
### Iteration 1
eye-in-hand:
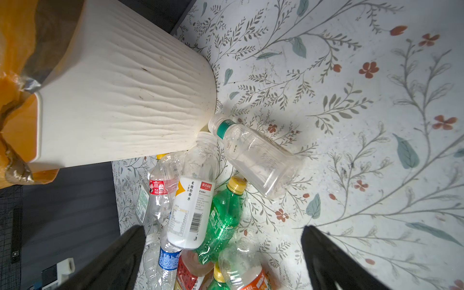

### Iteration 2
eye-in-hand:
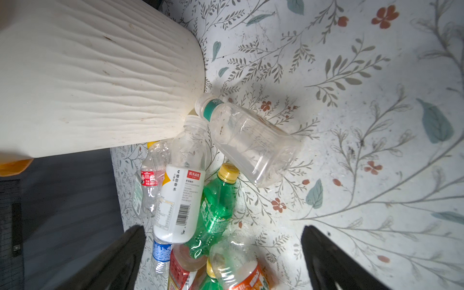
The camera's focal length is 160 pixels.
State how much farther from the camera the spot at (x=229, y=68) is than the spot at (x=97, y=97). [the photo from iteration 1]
13.6 centimeters.
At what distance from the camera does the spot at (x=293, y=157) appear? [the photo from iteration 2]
19.0 centimeters.
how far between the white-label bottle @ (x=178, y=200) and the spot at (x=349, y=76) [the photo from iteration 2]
24.8 centimeters.
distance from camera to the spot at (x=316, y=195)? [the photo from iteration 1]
21.8 centimeters.
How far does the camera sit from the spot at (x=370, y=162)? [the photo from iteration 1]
18.3 centimeters.
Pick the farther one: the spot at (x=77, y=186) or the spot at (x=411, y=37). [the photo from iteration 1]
The spot at (x=77, y=186).
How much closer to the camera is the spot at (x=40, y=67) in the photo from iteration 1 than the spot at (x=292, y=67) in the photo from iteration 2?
6.1 centimeters.
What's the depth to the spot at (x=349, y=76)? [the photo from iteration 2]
15.9 centimeters.
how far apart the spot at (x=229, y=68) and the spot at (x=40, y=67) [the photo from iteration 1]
25.1 centimeters.
